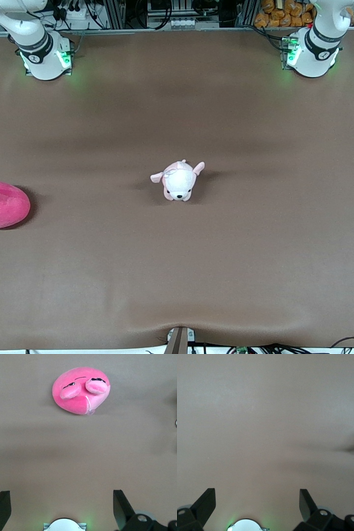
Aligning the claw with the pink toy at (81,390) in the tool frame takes four centimetres to the right and thirteen centimetres up.
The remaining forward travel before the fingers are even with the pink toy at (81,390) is thirty-three centimetres.
